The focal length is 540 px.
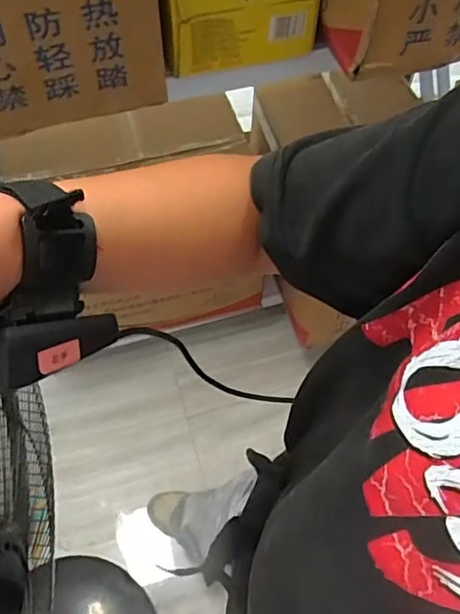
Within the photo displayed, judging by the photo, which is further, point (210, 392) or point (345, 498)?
point (210, 392)

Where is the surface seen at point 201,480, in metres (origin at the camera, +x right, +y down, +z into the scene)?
(-0.076, 0.451, 1.463)

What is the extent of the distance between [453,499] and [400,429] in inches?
1.59

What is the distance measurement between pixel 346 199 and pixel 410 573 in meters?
0.181

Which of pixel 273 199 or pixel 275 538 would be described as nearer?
pixel 273 199

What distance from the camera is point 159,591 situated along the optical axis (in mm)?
1304

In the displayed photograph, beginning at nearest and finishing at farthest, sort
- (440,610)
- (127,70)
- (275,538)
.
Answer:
(440,610) < (275,538) < (127,70)

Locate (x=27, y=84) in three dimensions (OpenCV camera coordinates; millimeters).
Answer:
(-280, -308, 721)

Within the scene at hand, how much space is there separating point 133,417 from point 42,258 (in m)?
1.324

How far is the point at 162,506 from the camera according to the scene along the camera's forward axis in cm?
135.8

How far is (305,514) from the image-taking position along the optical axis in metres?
0.361

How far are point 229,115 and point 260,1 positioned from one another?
1.329 ft

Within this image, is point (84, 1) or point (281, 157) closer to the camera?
point (281, 157)

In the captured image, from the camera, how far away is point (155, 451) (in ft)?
4.831

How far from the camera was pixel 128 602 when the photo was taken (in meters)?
1.279

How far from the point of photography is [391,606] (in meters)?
0.270

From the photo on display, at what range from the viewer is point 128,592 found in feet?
4.225

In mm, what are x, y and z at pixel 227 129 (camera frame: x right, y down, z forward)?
(-5, -409, 1221)

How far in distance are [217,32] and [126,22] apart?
15.9cm

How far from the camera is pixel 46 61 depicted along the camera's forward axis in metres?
0.706

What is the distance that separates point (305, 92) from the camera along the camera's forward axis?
1323 millimetres

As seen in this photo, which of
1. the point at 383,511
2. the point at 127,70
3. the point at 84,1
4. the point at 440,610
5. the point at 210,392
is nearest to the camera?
the point at 440,610

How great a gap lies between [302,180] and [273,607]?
27.5 cm
